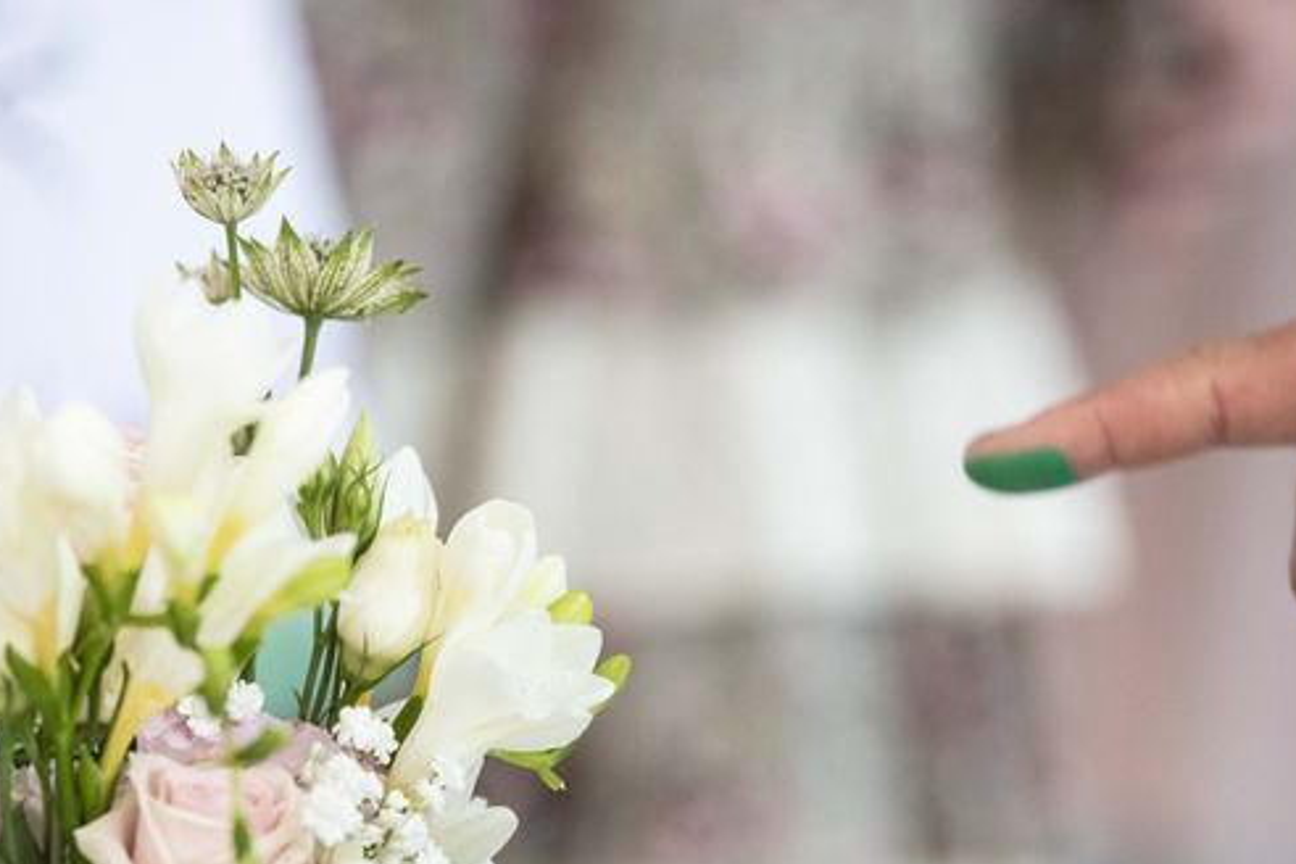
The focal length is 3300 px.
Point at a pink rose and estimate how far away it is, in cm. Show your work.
Location: (190, 836)
Edge pixels: (88, 860), (296, 807)
Size in the image = sqrt((296 - 88)^2 + (860 - 807)^2) = 215 px
Actual size: about 3.9 cm
Depth = focal length * actual size / size in the image = 3300 * 3.9 / 215 = 59.9 cm
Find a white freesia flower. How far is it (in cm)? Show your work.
Location: (243, 483)
Edge pixels: (162, 559), (346, 383)
Size in the image = sqrt((346 - 162)^2 + (559 - 383)^2) = 255 px
Actual size: about 4.7 cm
Depth = focal length * actual size / size in the image = 3300 * 4.7 / 255 = 60.8 cm
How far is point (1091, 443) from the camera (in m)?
0.755
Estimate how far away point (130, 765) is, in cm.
62.0
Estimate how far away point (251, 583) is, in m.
0.589
